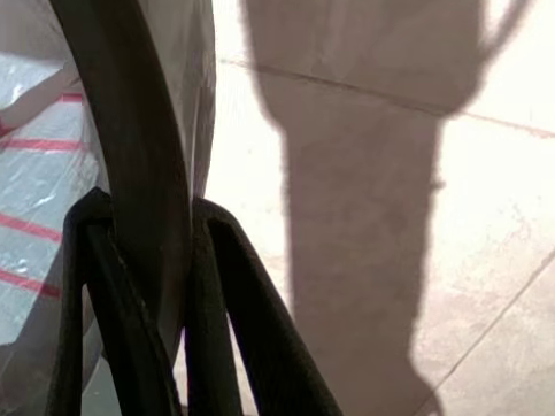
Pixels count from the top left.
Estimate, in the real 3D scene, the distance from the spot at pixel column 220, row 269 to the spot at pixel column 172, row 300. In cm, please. 1 centimetre
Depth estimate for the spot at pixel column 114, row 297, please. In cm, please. 10 centimetres
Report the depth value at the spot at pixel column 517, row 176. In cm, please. 51 centimetres
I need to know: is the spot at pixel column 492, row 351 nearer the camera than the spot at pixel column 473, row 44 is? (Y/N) N
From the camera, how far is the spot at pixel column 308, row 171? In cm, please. 49 centimetres
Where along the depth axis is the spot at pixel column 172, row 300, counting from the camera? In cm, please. 10 centimetres
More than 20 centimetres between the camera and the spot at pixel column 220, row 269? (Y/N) N
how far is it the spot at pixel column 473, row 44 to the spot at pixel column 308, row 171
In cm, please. 12 centimetres
